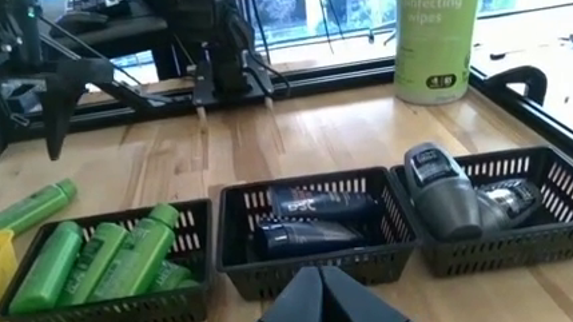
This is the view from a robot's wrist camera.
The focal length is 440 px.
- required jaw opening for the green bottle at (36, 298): 27 millimetres
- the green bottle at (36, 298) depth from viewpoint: 299 millimetres
